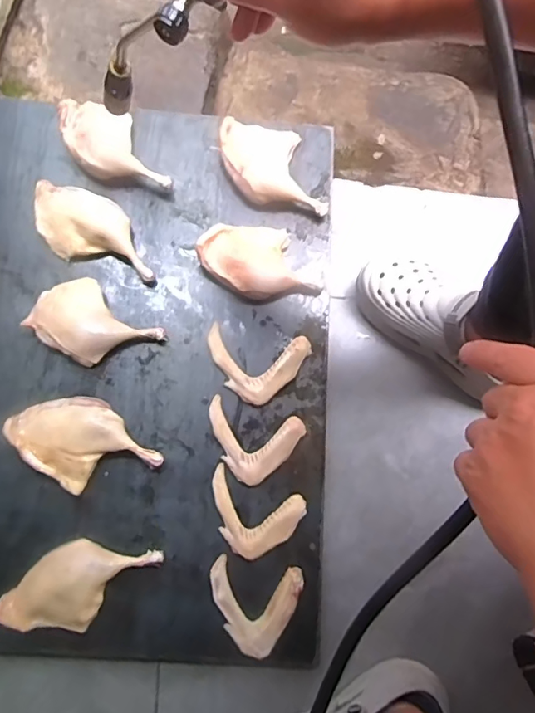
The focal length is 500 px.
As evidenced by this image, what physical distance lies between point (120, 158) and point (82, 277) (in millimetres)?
163

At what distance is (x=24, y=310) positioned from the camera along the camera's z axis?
625 millimetres

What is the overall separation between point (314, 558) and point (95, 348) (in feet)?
1.19

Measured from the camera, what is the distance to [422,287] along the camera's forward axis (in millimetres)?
669

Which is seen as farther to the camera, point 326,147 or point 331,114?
point 331,114

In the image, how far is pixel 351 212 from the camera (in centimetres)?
74.8

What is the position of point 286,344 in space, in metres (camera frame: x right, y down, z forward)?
(0.022, -0.014, 0.633)

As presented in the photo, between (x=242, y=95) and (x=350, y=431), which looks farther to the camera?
(x=242, y=95)

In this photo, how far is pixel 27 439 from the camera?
1.821ft

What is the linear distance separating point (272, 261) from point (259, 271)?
0.02 m

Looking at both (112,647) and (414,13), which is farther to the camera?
(112,647)

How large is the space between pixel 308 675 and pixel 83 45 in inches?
39.98

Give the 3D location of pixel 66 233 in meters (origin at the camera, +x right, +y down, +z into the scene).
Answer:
(-0.255, -0.153, 0.620)

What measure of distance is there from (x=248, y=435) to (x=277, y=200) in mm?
308

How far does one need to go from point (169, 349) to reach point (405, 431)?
343 mm

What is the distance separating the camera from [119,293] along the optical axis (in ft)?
2.06

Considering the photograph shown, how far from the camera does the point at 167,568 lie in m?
0.56

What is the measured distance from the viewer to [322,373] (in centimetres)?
63.4

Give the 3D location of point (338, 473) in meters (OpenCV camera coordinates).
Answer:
(0.093, 0.158, 0.666)

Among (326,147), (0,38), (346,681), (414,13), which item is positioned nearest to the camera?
(414,13)

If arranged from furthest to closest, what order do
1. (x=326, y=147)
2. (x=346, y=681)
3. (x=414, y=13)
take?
(x=326, y=147)
(x=346, y=681)
(x=414, y=13)

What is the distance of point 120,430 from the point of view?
1.865 feet

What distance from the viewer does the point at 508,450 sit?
238mm
